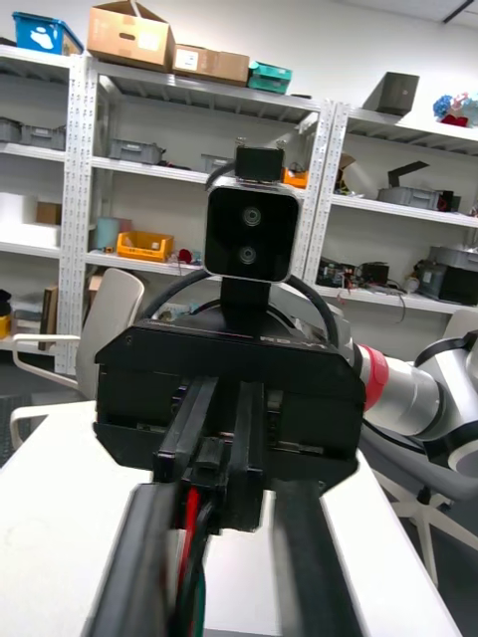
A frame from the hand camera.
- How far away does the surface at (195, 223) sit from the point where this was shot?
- It's about 9.7 feet away.
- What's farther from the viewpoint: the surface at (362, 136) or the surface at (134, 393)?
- That's the surface at (362, 136).
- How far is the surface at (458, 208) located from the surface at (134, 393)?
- My estimate is 10.5 feet.
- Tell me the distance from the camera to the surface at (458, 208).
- I'd estimate 9.2 feet.
